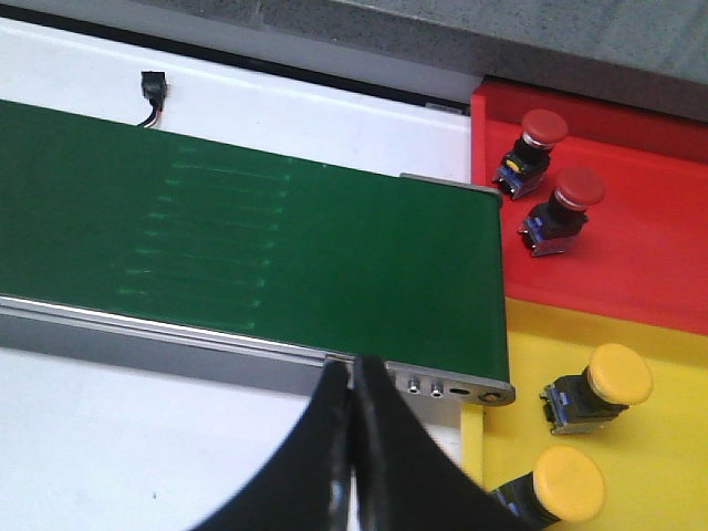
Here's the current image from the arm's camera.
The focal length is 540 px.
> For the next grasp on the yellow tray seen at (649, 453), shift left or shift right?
Right.
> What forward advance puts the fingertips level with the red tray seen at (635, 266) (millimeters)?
339 millimeters.
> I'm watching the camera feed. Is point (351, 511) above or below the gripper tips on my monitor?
Below.
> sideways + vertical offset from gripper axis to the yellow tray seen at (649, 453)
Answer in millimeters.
Right: 199 millimeters, down: 188 millimeters.
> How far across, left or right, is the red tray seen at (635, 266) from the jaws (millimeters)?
Right: 238 millimeters.
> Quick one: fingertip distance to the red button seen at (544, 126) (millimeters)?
386 millimeters.
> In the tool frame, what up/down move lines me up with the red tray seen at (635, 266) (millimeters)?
Down: 104 millimeters.
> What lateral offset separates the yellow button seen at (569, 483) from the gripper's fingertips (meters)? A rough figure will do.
Right: 0.11 meters.
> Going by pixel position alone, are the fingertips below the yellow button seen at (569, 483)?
No.
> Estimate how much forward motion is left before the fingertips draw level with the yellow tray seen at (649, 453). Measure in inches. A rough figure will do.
8 inches.
